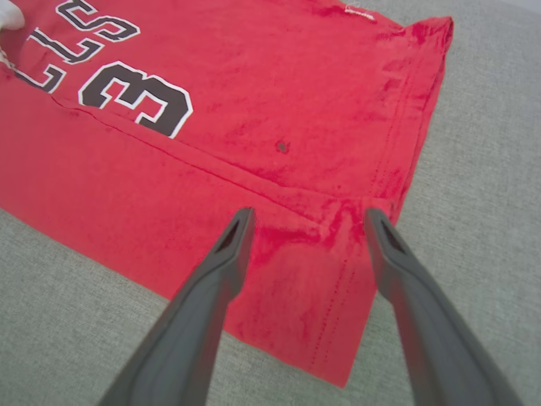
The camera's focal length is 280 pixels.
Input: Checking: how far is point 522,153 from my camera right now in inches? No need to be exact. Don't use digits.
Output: six inches
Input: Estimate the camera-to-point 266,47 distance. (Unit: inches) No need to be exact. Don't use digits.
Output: eight inches
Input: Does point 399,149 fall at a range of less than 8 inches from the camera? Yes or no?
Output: yes
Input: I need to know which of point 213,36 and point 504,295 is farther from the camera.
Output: point 213,36
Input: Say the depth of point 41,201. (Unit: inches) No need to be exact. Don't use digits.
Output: seven inches
